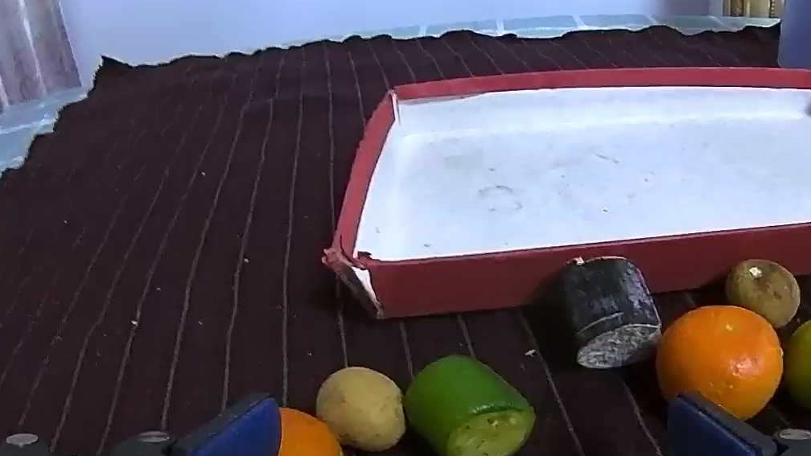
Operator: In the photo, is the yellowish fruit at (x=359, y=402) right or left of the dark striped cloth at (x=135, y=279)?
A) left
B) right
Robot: B) right
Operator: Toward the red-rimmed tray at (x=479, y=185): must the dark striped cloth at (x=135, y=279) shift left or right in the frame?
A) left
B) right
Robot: B) right
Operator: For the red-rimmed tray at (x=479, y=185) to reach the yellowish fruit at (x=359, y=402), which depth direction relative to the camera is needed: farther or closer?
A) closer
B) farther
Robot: A) closer
